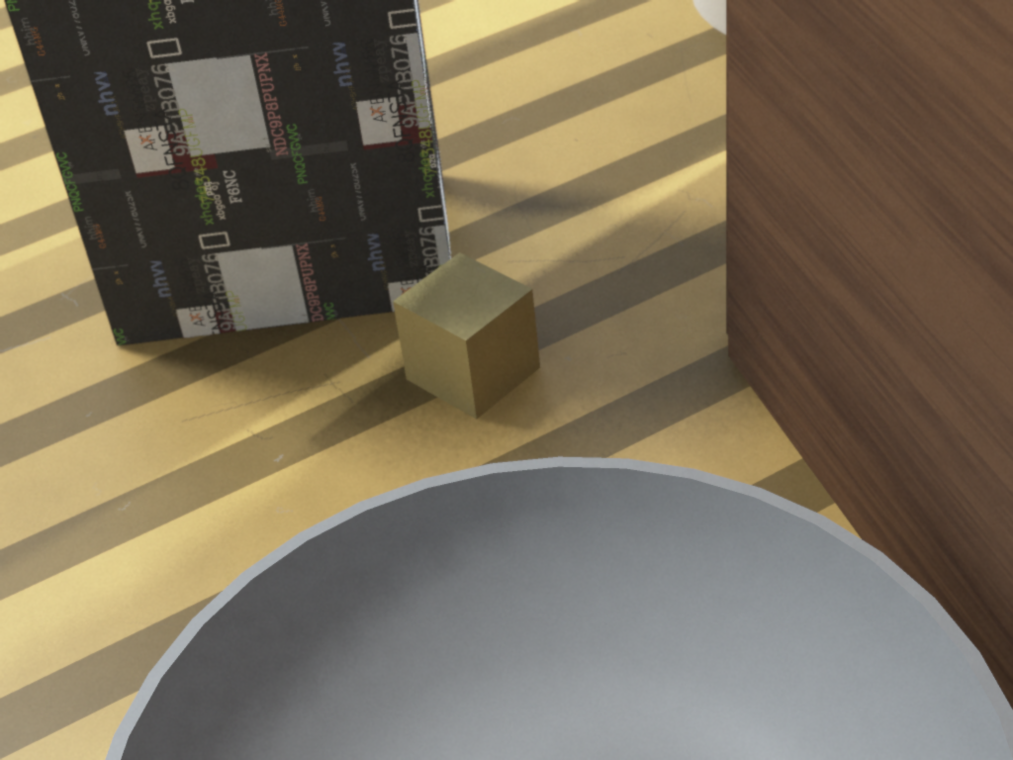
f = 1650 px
Give the depth of point (777, 628) relative to the camera. Use inches. Return JSON. -> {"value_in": 13.6}
Give the depth of the block at pixel (468, 334) relative to the camera. Use inches. Return JSON. -> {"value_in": 16.2}
Give the depth of point (418, 652) relative to the camera. Use inches. Return JSON. -> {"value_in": 14.0}
Give the depth of point (534, 608) relative to the camera. Use inches. Return JSON. -> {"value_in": 14.2}
